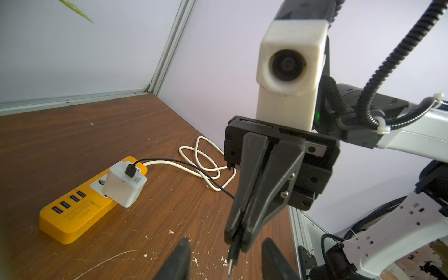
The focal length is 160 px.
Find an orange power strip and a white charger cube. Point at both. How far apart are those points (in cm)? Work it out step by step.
Orange power strip: pixel (70, 218), depth ≈ 20.8 cm
White charger cube: pixel (123, 186), depth ≈ 23.8 cm
Gap in the image plane ≈ 6.2 cm
Depth gap = 23.8 − 20.8 = 3.0 cm
Distance = √(gap in the image plane² + depth gap²) = √(6.2² + 3.0²) = 6.9 cm
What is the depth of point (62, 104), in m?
0.356
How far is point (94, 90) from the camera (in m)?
0.430
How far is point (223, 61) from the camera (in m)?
0.541
